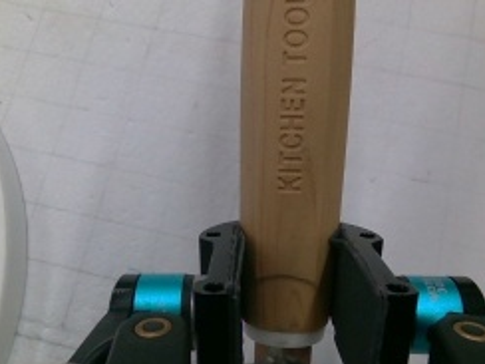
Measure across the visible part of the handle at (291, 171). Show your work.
Actual size ~ 2.2 cm
Edges: (241, 169), (342, 173)
Apparent size = sqrt((342 - 241)**2 + (173 - 169)**2) = 101 px
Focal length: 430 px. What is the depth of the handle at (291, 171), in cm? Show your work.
Depth = focal length * actual size / apparent size = 430 * 2.2 / 101 = 9.4 cm
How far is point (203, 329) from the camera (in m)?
0.07
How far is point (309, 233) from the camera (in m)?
0.09
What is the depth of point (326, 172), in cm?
9.2
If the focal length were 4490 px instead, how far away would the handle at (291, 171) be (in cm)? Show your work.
Depth = focal length * actual size / apparent size = 4490 * 2.2 / 101 = 97.8 cm
